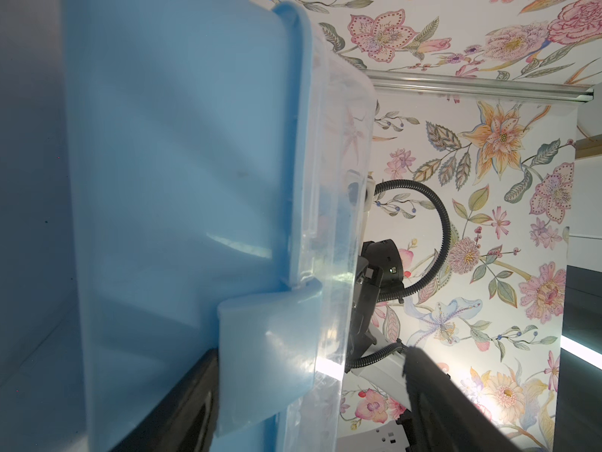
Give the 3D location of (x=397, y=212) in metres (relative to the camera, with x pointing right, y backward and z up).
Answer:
(0.284, -0.724, 0.039)

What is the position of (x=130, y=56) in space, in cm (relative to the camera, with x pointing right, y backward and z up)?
(-4.4, -6.7, 4.1)

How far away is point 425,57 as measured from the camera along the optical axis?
59.8cm

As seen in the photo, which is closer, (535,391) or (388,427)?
(388,427)

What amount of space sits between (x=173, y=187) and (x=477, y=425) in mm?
101

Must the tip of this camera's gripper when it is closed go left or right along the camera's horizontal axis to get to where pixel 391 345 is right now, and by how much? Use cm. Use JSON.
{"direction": "right", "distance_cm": 12.5}

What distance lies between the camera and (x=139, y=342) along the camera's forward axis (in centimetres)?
8.6

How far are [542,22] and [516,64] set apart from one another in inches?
5.83

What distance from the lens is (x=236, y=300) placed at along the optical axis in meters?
0.098

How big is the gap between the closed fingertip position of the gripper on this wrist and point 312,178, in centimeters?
6.8

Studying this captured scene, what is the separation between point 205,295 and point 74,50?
7.2cm

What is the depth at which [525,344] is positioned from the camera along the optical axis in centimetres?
73.8

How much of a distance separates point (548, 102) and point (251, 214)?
3.365 ft

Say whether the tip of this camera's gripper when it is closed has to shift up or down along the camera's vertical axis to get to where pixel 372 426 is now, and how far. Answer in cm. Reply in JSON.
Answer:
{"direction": "down", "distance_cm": 50.6}

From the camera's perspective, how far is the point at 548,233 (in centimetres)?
72.0

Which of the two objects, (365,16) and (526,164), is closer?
(365,16)

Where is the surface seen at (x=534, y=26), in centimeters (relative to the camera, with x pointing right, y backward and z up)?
(48.0, -47.9, 38.2)

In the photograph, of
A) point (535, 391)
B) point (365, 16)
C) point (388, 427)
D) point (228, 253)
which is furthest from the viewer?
point (535, 391)

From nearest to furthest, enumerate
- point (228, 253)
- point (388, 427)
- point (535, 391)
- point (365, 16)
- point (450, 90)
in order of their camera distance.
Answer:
point (228, 253)
point (388, 427)
point (365, 16)
point (450, 90)
point (535, 391)

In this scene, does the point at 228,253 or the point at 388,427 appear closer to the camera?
the point at 228,253

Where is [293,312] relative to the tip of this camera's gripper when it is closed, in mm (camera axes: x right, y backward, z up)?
(-8, -11, 15)

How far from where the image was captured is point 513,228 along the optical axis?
0.720 m

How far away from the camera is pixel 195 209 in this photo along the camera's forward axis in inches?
3.36

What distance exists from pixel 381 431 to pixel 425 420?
428mm

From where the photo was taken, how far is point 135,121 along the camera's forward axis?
0.234 feet

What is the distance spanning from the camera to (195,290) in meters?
0.092
